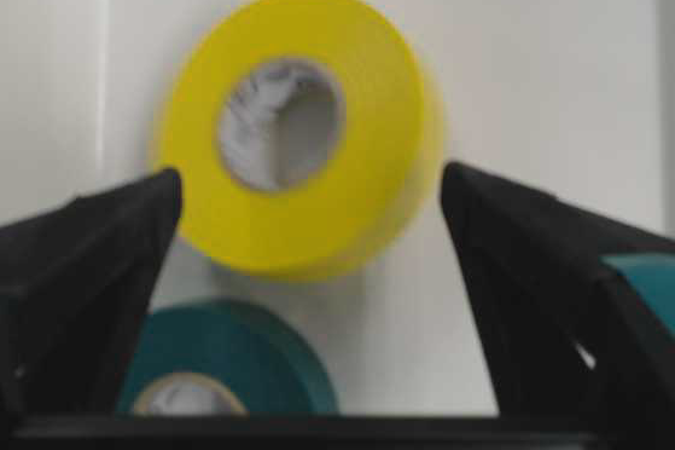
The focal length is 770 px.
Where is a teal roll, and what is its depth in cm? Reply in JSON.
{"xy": [228, 341], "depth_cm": 19.4}
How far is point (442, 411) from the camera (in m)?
0.20
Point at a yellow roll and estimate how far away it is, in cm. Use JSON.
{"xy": [316, 229], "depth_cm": 16.9}
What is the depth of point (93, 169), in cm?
23.5
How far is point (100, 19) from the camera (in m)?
0.24
